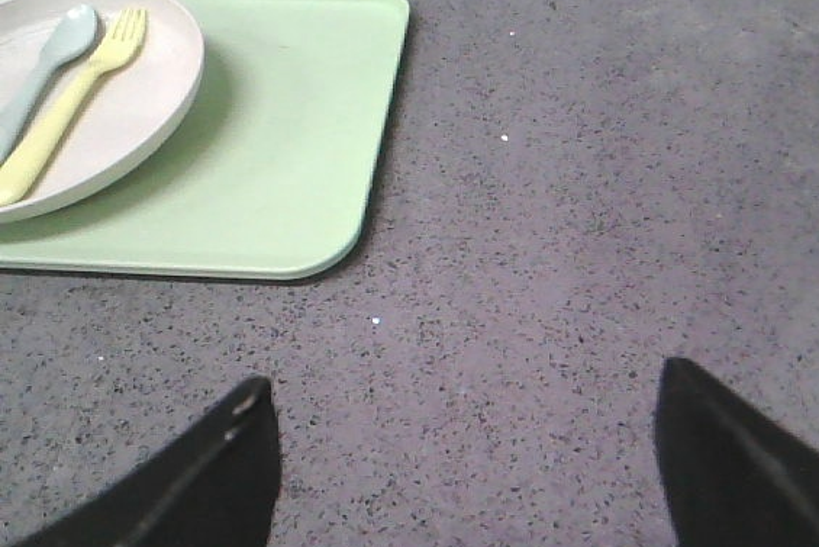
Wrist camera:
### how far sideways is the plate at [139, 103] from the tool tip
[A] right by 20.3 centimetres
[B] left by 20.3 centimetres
B

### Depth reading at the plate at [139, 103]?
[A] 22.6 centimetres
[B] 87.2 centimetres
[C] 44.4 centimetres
C

